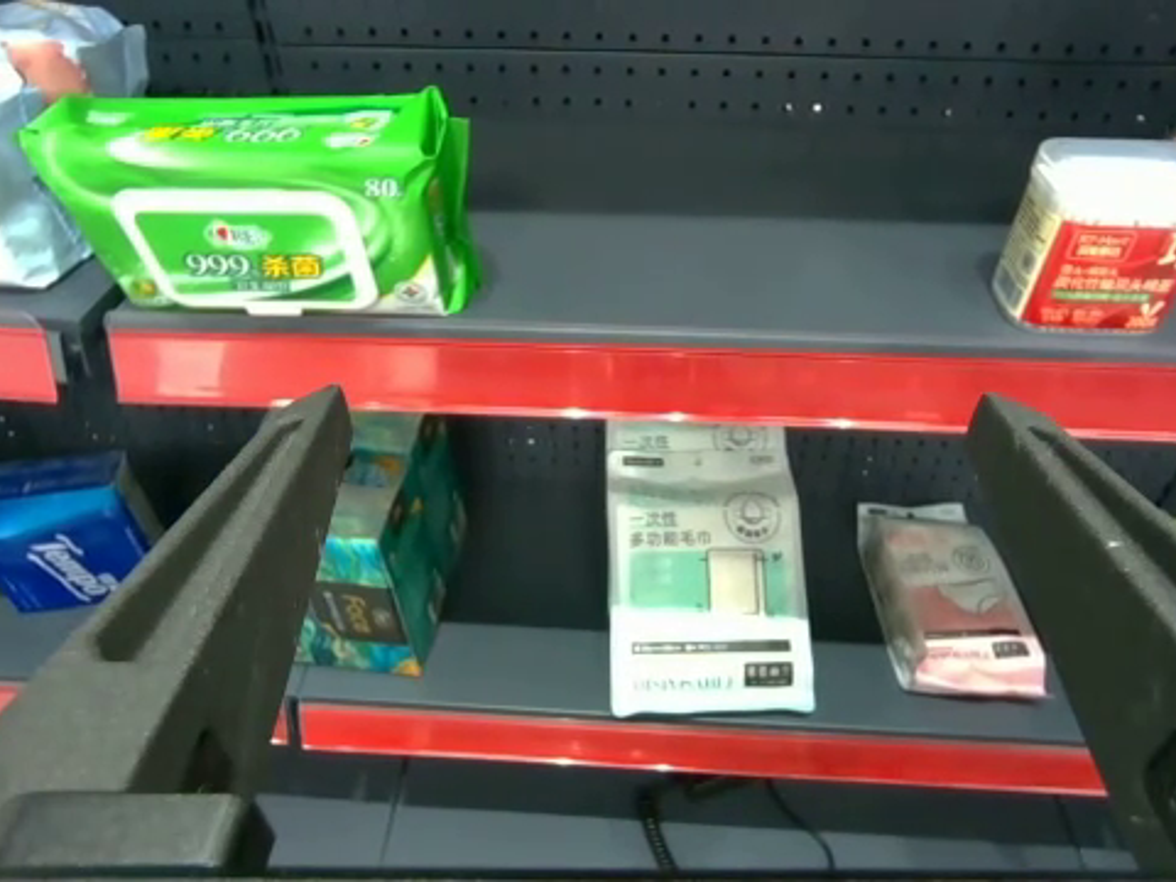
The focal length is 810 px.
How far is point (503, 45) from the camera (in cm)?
60.8
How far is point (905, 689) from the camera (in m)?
0.715
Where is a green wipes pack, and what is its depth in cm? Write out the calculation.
Pixel: (270, 207)
Edge pixels: (68, 208), (463, 200)
Size in the image = √((463 - 68)² + (208 - 200)²) = 395 px
Real size ≈ 18.6 cm
Depth = focal length × real size / size in the image = 810 × 18.6 / 395 = 38.1 cm
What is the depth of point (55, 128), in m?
0.365
